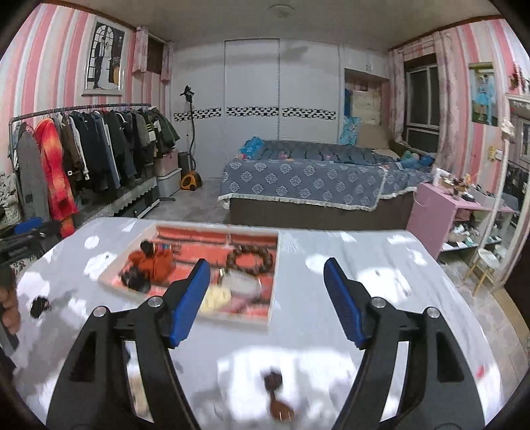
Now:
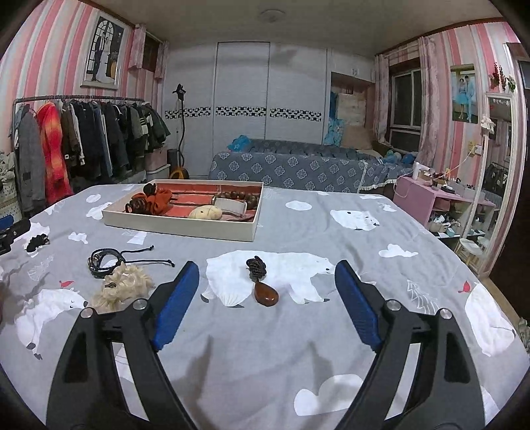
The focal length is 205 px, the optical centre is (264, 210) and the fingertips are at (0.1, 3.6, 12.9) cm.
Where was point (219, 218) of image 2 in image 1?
[228, 306]
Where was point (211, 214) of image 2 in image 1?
[218, 305]
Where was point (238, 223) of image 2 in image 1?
[251, 313]
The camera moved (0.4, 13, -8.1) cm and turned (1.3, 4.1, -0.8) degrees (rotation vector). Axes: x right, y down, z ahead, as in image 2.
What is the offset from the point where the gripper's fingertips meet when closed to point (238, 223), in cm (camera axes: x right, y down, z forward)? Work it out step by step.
Match in image 1: (251, 313)
Lens distortion: too large to triangulate
Depth by eye ≈ 31.4 cm
Right of the camera = (x - centre x) · depth / focal length = (238 - 264) · 31.4 / 205 = -4.0 cm
Down from the camera = (y - centre y) · depth / focal length = (223 - 210) · 31.4 / 205 = 2.0 cm
Offset = (right, down, depth) - fingertips = (-4.0, 2.0, 31.4) - (0.1, 3.6, 12.9) = (-4.1, -1.6, 18.5) cm
Is that point where the fingertips would close? no
